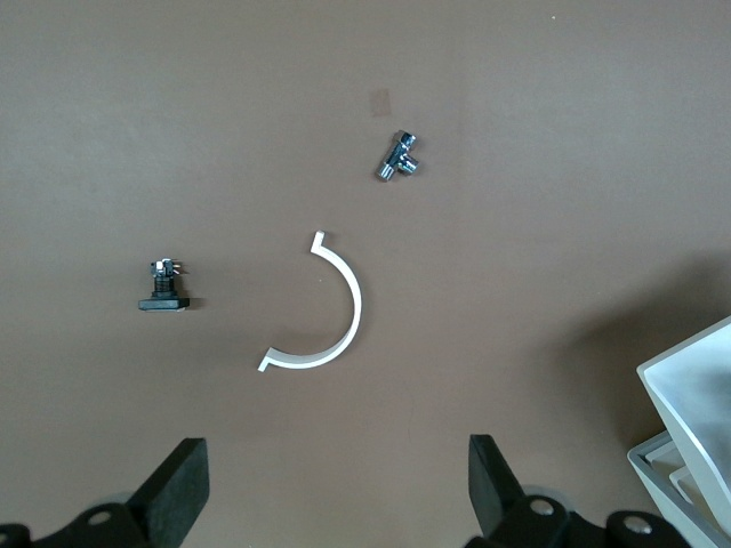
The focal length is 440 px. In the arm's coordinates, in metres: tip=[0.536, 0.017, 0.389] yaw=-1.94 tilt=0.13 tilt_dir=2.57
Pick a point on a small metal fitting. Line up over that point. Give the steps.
Small metal fitting: pixel (400, 156)
Spot straight below the gripper: (368, 261)
Error right in the picture ~ 0.040 m
Error up in the picture ~ 0.125 m
Picture right, in the arm's axes = (cos(yaw), sin(yaw)) = (cos(-1.94), sin(-1.94)) = (-0.361, -0.933)
Picture up, in the arm's axes = (-sin(yaw), cos(yaw)) = (0.933, -0.361)
Move = error right * picture right + error up * picture up = 0.040 * (-0.361, -0.933) + 0.125 * (0.933, -0.361) = (0.102, -0.082) m
Target = tip + move = (0.536, 0.017) + (0.102, -0.082) = (0.638, -0.065) m
Distance to move = sqrt(0.102**2 + (-0.082)**2) = 0.131 m
Already lined up (within 0.02 m)? 0.131 >= 0.02, so no
